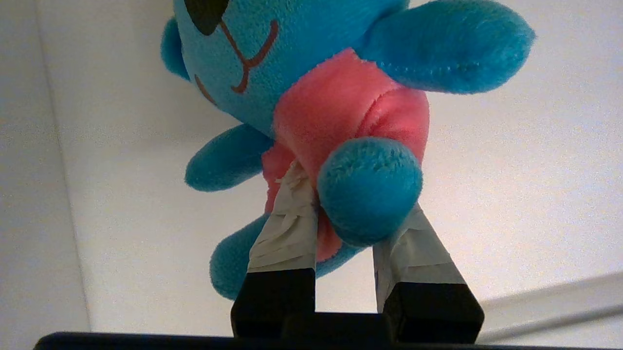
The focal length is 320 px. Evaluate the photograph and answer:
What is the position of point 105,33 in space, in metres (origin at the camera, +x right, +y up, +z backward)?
(-0.166, 0.118, -0.258)

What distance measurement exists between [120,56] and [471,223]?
329 mm

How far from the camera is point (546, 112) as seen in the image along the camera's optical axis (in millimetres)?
272

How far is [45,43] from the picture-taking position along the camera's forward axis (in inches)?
7.92

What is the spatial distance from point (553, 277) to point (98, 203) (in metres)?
0.38

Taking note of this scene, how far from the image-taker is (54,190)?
0.632 ft

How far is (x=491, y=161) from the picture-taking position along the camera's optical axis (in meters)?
0.28

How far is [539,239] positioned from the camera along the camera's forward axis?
0.903 ft

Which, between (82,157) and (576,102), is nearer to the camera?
(82,157)

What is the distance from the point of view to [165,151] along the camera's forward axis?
274 mm

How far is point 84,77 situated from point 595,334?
0.47 meters

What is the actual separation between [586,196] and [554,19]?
0.15 metres

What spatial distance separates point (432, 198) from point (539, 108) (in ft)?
0.39

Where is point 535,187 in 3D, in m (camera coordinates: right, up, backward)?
(0.196, -0.008, -0.276)

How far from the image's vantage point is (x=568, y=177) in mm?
276

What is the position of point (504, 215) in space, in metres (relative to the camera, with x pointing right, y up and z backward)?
(0.169, -0.032, -0.275)

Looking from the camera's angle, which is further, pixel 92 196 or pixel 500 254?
pixel 500 254

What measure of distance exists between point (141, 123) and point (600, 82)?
391 mm

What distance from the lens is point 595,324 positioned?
27.7 cm

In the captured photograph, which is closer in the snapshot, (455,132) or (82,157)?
(82,157)

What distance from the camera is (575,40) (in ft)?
0.86
